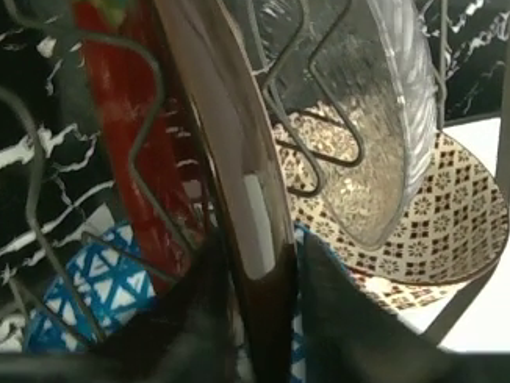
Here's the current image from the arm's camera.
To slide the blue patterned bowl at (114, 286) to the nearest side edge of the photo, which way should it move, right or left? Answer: Left
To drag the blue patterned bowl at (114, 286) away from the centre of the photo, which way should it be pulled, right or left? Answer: Left
